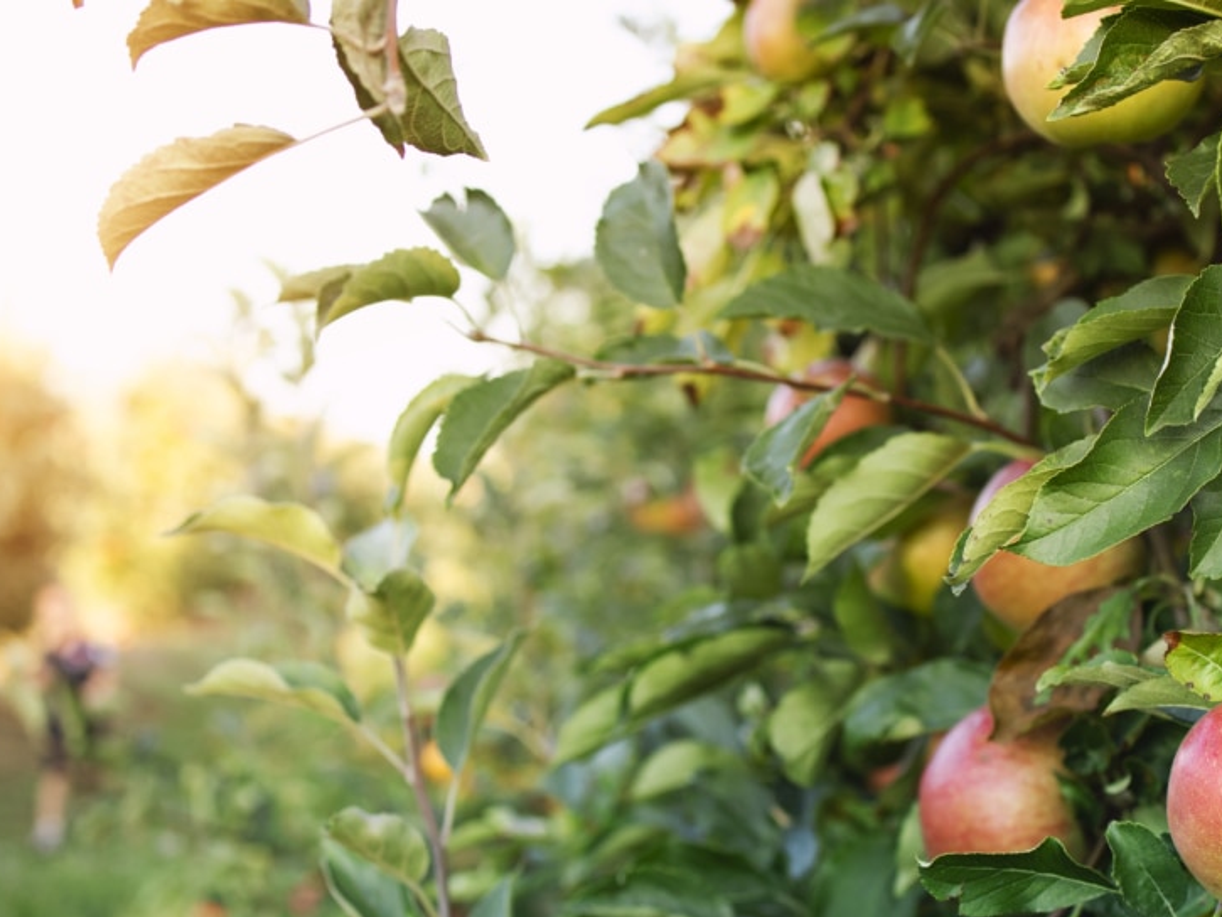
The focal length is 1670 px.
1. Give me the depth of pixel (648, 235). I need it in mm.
That's 681 millimetres.
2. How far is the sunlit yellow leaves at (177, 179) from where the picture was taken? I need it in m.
The depth is 0.551 metres.
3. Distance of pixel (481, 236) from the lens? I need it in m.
That's 0.652 metres.
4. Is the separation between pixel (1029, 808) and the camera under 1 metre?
yes
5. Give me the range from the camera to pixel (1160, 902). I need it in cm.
Estimated at 52.5 centimetres.
